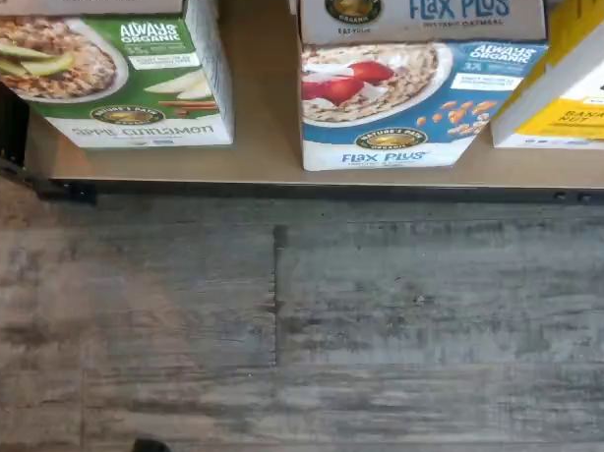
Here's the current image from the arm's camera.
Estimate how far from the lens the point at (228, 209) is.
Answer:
~56.9 centimetres.
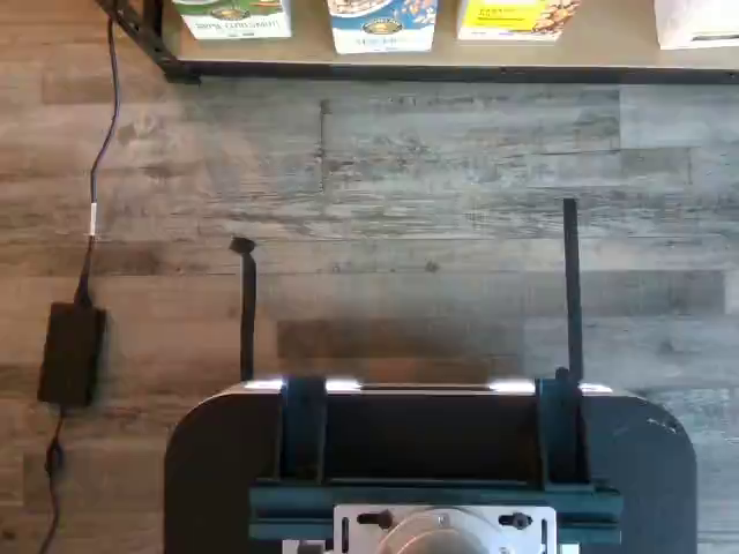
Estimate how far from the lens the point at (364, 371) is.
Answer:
~98.7 centimetres.
